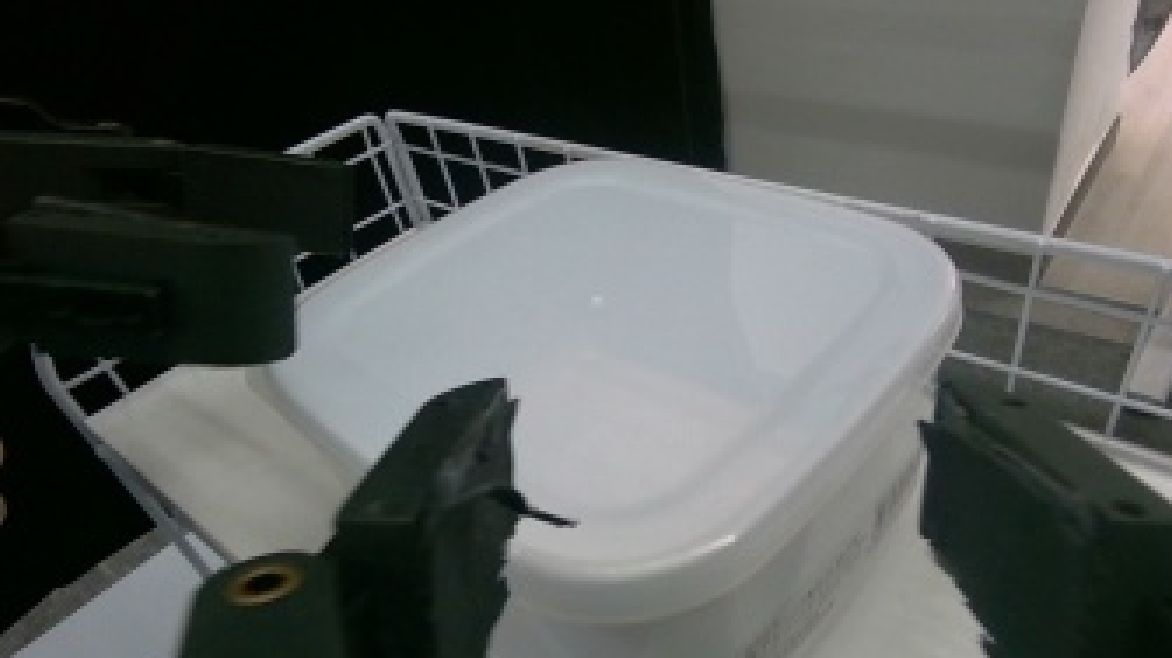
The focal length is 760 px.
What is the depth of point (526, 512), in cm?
10.3
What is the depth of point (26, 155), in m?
0.16
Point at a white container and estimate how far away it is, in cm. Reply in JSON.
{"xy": [711, 323], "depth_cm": 14.9}
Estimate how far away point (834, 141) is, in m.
1.74
